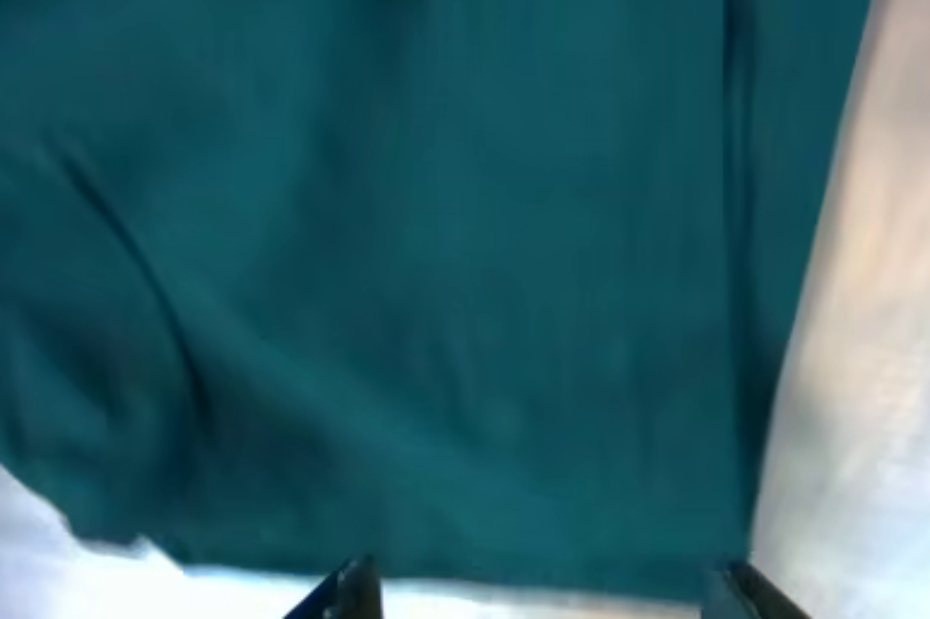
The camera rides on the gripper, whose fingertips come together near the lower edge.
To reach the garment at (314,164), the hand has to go left.
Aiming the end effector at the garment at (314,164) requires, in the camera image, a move up.
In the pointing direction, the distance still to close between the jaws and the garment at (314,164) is 0.158 m.
